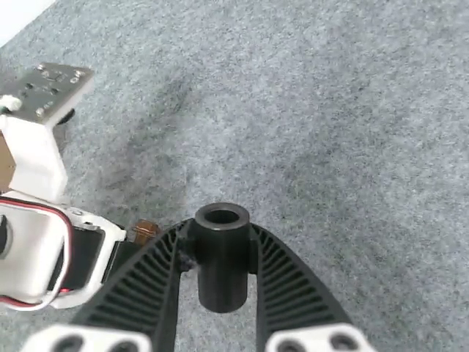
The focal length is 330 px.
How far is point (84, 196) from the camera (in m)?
0.287
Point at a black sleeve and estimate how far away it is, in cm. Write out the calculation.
Position in the image: (221, 253)
Edges: (188, 257), (250, 257)
Size in the image = 250 - 188 = 62 px
Actual size: about 2.2 cm
Depth = focal length * actual size / size in the image = 330 * 2.2 / 62 = 11.7 cm
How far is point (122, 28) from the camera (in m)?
0.351
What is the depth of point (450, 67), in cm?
22.7
